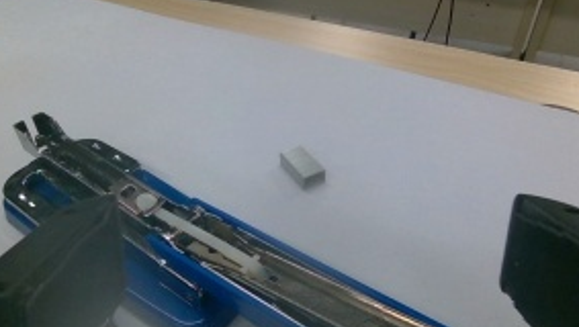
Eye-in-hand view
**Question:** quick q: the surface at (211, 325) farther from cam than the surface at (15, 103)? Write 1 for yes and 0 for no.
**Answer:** 0

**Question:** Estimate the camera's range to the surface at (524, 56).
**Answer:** 1.300 meters

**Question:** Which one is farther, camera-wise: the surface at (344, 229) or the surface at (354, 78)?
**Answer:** The surface at (354, 78)

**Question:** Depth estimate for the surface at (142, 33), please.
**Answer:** 0.376 meters

